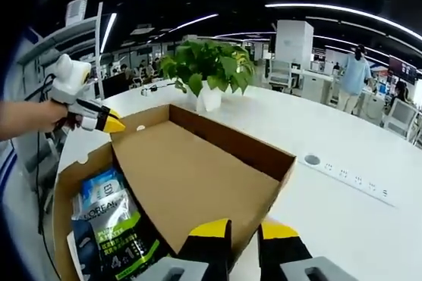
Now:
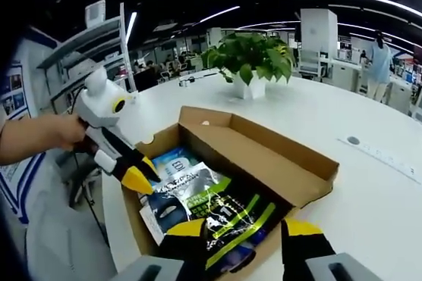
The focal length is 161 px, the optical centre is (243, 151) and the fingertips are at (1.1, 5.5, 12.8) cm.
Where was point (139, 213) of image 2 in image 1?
[66, 238]
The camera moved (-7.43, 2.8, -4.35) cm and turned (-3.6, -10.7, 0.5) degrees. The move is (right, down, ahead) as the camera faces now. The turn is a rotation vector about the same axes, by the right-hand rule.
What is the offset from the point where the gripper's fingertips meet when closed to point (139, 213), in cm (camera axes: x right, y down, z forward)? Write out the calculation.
Match in image 1: (66, 238)
Lens distortion: too large to triangulate
Depth by eye ≈ 18.3 cm
Right of the camera ≈ -15.1 cm
Down from the camera ≈ 9.2 cm
Offset = (right, down, depth) - fingertips = (-15.1, 9.2, 18.3) - (1.1, 5.5, 12.8) = (-16.2, 3.7, 5.5) cm
Would the fingertips close on that exact spot? no
